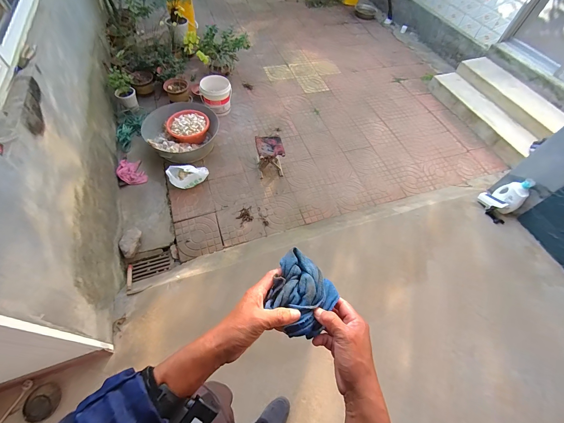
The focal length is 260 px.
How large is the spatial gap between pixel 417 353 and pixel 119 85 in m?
2.892

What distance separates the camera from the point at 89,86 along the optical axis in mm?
1854

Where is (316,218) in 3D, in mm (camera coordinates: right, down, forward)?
(257, 49, 1946)

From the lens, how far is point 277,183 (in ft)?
6.765

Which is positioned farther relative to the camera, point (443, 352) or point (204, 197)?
point (204, 197)

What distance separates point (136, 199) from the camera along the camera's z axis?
1958 mm

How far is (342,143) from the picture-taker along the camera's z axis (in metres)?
2.400

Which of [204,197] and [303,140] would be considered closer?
[204,197]

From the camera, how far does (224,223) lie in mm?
1857

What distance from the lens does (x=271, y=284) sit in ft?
1.371

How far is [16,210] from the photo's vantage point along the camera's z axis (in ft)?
2.922

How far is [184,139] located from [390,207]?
5.660 feet

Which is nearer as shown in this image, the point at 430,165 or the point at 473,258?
the point at 473,258

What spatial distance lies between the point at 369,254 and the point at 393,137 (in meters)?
1.436

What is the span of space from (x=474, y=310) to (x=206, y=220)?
1746 millimetres

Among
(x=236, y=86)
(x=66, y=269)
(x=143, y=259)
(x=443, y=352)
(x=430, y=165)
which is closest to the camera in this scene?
(x=66, y=269)

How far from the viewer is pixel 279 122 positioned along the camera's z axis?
2.480 meters

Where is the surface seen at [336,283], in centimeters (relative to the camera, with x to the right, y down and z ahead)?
(31.6, 41.8, 150.1)

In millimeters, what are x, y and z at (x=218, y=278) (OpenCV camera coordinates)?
(-367, 388, 1505)

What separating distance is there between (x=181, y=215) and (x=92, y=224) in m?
0.567

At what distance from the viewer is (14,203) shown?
89.8 centimetres

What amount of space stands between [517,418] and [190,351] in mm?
1785

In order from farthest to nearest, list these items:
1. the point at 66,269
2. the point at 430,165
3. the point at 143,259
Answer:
the point at 430,165
the point at 143,259
the point at 66,269
